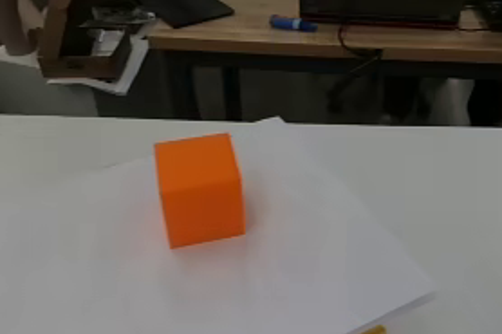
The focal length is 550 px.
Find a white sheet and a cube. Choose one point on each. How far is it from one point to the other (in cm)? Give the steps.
White sheet: pixel (226, 298), depth ≈ 32.7 cm
Cube: pixel (199, 188), depth ≈ 33.4 cm
Offset in the image plane ≈ 6.8 cm
Depth offset = 33.4 − 32.7 = 0.7 cm
Straight-line distance = √(offset in the image plane² + depth offset²) = √(6.8² + 0.7²) = 6.8 cm
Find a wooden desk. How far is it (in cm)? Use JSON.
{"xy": [362, 42], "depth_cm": 121.5}
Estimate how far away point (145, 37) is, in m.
1.709
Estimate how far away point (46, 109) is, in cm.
170.1
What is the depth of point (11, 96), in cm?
169.1
